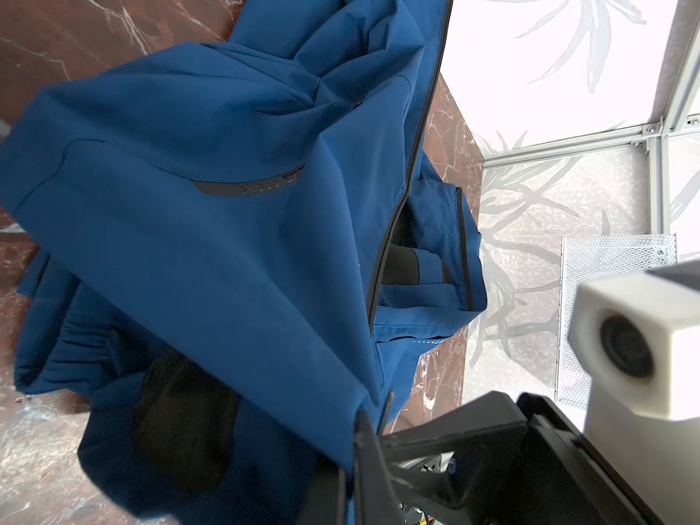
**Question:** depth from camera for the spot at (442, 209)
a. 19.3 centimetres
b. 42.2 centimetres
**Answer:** b

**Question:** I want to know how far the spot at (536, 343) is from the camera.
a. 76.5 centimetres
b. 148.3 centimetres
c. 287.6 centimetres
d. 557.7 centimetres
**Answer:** a

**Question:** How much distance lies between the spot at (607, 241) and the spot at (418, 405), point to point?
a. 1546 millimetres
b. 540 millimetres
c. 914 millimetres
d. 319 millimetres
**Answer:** b

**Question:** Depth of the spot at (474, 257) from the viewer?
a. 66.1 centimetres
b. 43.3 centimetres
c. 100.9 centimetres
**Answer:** b

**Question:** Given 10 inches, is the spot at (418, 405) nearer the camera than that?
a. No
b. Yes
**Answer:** a

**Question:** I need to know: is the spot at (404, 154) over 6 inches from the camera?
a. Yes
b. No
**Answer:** a

